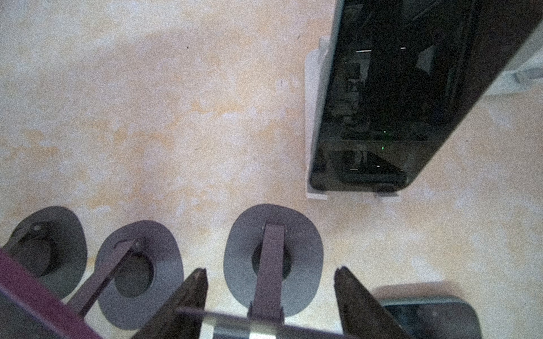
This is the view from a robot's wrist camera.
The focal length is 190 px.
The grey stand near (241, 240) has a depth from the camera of 165 millimetres.
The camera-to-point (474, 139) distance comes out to 160 millimetres.
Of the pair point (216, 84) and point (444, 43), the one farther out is point (216, 84).
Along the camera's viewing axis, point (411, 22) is 68 millimetres out.
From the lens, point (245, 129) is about 179 millimetres away.
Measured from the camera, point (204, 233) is 169 millimetres away.
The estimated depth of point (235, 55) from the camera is 191 millimetres.
